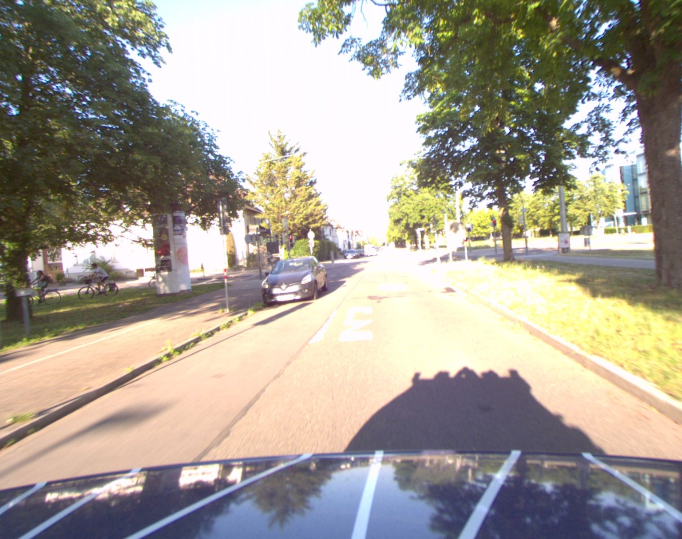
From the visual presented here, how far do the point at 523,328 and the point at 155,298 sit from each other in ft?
56.2

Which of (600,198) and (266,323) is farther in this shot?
(600,198)

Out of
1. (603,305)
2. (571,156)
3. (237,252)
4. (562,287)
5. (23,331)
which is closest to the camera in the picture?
(603,305)

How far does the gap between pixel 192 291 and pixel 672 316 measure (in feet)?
62.7

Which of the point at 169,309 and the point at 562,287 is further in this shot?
the point at 169,309

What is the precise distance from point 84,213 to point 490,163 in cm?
1963

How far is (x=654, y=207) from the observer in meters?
7.14

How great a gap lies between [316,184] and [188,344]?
4720 centimetres

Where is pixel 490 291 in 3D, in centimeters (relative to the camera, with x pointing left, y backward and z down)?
(-409, -1064, 60)

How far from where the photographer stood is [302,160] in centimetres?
5158

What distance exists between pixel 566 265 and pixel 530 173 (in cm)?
525

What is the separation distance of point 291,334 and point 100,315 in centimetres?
893

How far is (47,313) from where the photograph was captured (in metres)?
17.2

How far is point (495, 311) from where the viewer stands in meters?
8.60

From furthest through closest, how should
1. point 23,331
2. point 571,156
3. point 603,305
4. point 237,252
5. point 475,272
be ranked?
point 237,252
point 571,156
point 475,272
point 23,331
point 603,305

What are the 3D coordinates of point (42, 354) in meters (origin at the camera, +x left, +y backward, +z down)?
(5.80, -8.69, 1.65)

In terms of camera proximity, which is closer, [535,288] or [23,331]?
[535,288]

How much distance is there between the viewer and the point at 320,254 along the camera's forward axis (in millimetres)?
55948

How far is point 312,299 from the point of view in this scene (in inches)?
517

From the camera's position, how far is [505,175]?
1678 cm

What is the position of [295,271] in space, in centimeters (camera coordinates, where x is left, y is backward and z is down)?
(147, -1380, 3)

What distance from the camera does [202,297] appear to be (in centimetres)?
1811

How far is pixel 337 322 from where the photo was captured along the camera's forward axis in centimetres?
955
